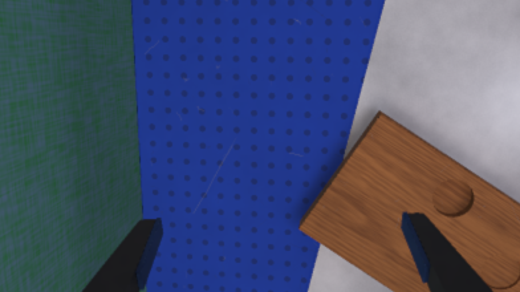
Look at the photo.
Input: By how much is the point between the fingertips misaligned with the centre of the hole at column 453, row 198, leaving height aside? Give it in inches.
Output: 5
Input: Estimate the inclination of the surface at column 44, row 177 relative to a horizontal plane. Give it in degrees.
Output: 90
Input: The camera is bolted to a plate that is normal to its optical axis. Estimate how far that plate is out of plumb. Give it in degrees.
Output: 73
